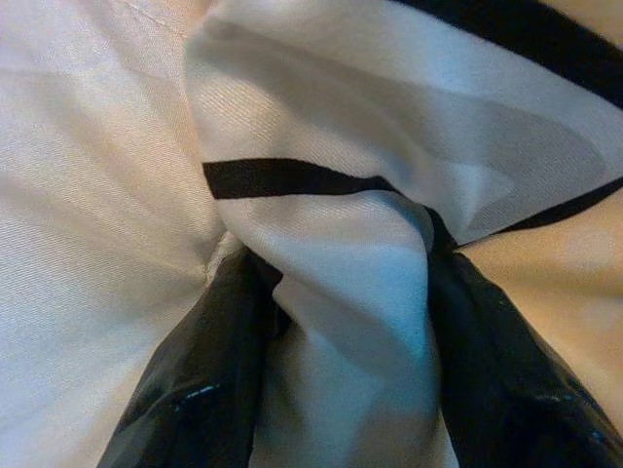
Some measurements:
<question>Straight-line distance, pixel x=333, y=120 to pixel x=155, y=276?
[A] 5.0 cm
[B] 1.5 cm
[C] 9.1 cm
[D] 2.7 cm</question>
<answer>[A] 5.0 cm</answer>
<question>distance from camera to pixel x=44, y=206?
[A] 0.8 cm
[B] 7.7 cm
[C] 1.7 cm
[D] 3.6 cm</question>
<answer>[B] 7.7 cm</answer>
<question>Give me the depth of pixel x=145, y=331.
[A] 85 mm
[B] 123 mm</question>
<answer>[A] 85 mm</answer>
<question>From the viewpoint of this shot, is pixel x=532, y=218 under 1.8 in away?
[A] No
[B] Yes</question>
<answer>[A] No</answer>
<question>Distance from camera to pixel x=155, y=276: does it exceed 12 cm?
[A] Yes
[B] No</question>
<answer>[B] No</answer>
